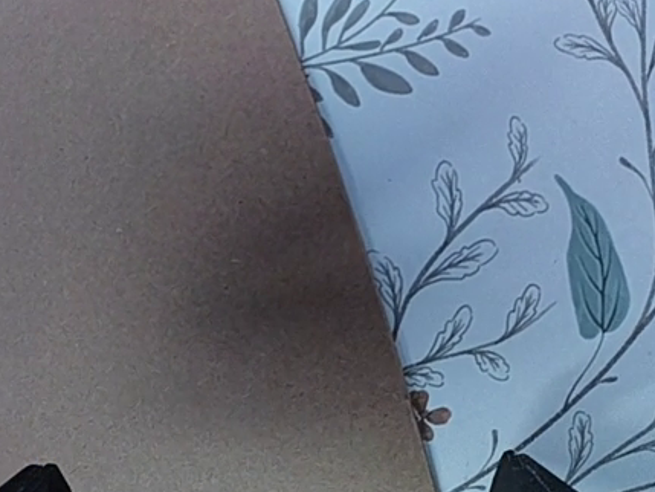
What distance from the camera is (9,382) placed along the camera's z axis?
0.526ft

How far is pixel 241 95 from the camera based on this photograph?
0.428ft

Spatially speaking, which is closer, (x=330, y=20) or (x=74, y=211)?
(x=330, y=20)

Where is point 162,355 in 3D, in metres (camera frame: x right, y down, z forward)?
(-0.045, 0.031, 0.137)

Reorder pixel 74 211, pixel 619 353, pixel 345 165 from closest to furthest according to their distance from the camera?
pixel 619 353, pixel 345 165, pixel 74 211

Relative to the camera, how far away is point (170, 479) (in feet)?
0.447

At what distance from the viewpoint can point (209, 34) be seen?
0.134 metres

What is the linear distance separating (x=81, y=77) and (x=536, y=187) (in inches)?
5.48

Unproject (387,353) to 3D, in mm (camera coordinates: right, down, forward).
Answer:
(14, 25, 118)

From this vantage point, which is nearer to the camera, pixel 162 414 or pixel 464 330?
pixel 464 330

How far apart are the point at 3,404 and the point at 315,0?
0.174 metres

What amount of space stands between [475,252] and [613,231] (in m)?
0.032

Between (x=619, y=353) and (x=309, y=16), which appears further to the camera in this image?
(x=309, y=16)

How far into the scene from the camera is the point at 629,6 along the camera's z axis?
100 mm

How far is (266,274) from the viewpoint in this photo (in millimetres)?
127

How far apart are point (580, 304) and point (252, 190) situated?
83mm

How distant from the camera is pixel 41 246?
0.155 meters

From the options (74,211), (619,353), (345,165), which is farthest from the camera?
(74,211)

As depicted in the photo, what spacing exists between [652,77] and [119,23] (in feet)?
0.497

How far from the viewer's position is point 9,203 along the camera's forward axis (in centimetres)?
16.1

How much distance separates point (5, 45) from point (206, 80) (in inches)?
4.12

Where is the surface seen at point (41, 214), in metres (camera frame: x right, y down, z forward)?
(-0.095, -0.010, 0.155)

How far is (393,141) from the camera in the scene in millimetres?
118
